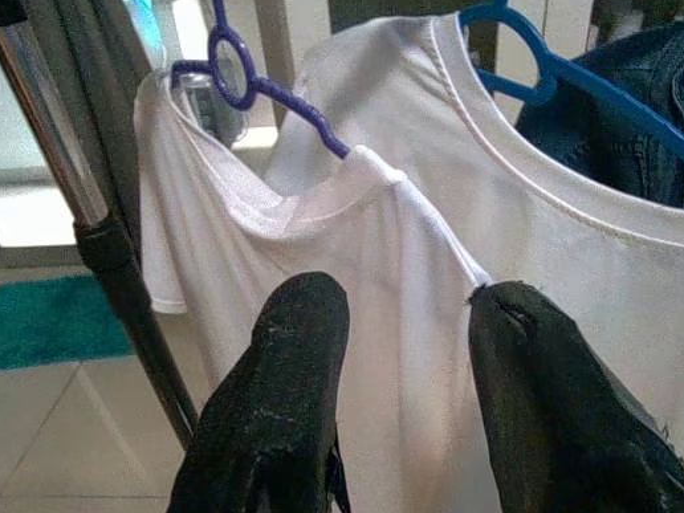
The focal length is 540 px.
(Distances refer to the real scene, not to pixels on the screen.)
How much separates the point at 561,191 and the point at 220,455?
0.247 m

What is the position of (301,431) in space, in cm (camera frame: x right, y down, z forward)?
(-0.5, 2.0, 6.2)

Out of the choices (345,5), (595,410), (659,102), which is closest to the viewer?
(595,410)

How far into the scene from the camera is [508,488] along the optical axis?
0.079 meters

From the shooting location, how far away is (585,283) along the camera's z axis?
273 mm

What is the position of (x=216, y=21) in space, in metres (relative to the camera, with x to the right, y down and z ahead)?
(-0.060, -0.113, 0.263)

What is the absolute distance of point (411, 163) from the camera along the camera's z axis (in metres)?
0.341

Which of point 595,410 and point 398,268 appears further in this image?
point 398,268

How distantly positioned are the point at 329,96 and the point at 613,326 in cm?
23.6

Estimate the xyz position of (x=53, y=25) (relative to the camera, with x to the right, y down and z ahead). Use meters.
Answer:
(-0.527, -0.422, 1.001)

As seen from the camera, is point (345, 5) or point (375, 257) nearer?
point (375, 257)

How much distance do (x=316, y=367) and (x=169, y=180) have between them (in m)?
0.341

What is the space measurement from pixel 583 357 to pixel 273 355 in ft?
0.136

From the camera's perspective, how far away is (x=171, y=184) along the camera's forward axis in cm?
38.4

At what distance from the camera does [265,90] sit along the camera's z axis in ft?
0.854

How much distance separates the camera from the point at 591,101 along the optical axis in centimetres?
33.6

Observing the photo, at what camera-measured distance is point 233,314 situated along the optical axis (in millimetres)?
415

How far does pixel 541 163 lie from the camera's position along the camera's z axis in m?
0.271

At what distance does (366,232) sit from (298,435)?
184 mm

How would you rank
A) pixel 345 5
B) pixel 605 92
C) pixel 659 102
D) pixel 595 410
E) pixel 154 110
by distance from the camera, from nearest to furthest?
1. pixel 595 410
2. pixel 605 92
3. pixel 659 102
4. pixel 154 110
5. pixel 345 5

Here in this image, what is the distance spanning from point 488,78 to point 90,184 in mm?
240

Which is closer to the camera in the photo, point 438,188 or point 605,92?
point 605,92

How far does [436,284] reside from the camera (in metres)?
0.224
